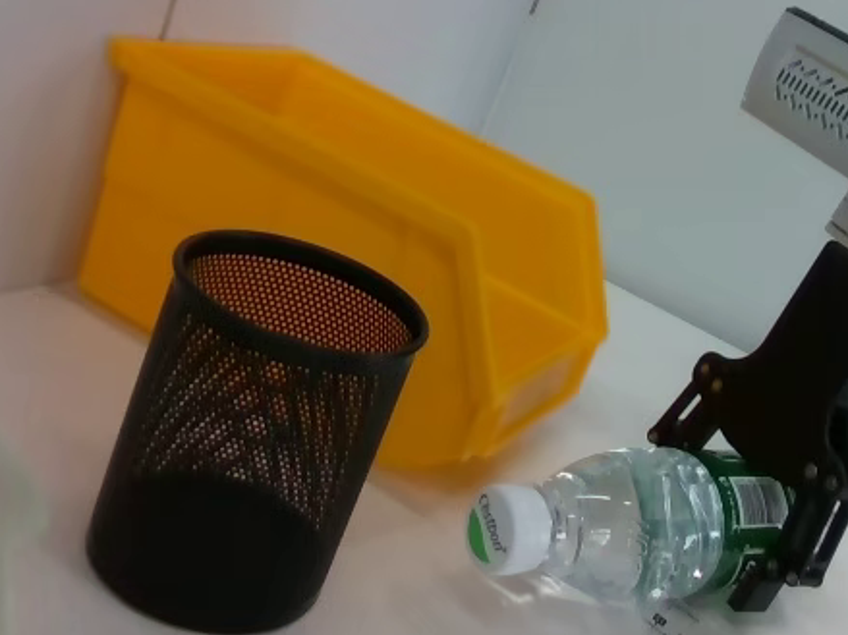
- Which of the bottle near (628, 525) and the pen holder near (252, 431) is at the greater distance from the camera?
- the bottle
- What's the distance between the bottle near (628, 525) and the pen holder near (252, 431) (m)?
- 0.158m
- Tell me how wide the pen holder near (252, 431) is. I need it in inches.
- 3.0in
